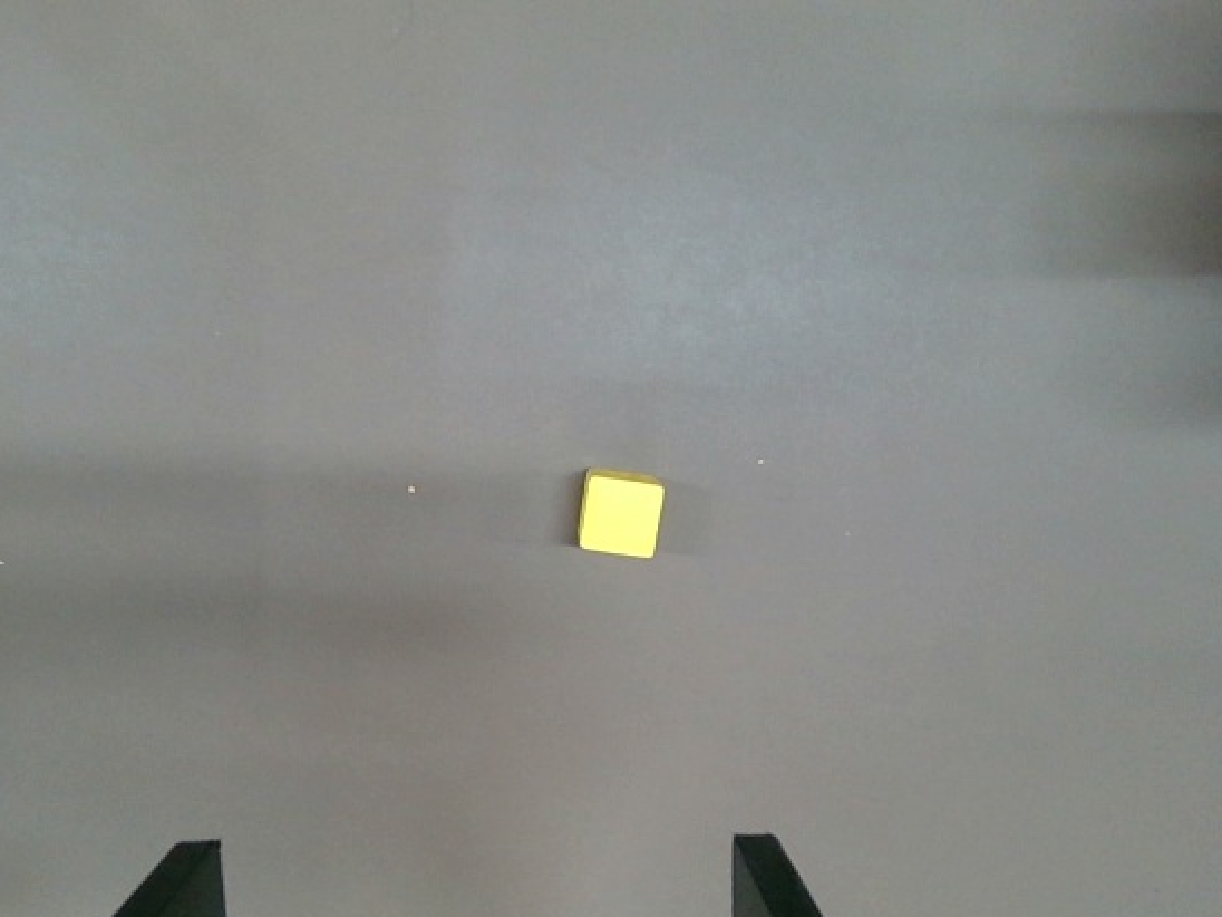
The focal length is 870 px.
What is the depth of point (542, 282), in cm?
58.8
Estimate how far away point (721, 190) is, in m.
0.572
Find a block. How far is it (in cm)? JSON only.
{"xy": [621, 512], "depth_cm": 57.3}
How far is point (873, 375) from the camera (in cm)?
59.5
